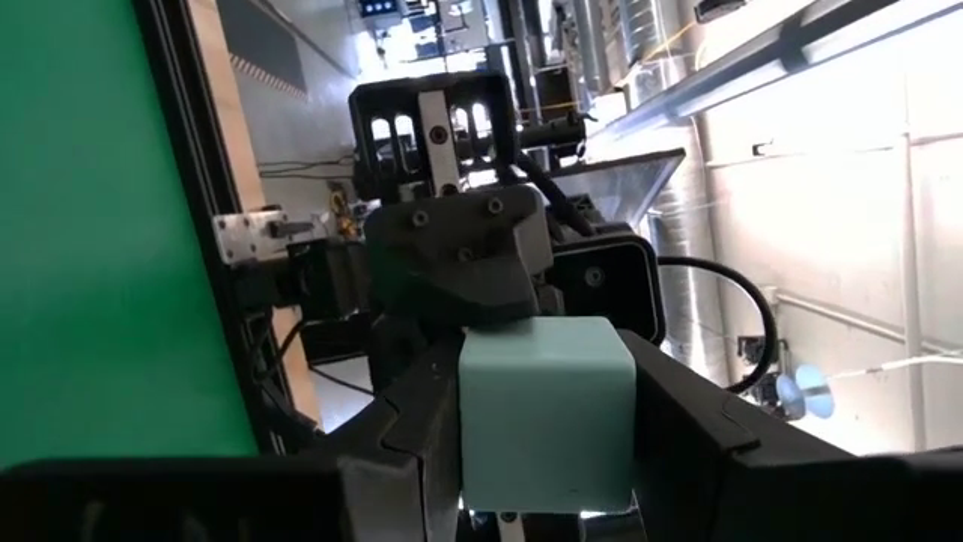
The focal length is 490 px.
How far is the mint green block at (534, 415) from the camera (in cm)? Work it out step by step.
Physical size ≈ 3.0 cm
Edge pixels: (461, 415), (634, 415)
Size in the image = 634 - 461 = 173 px
Depth = focal length · physical size / size in the image = 490 · 3.0 / 173 = 8.5 cm
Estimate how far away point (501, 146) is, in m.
0.19
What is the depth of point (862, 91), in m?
2.53
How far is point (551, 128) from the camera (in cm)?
105.8
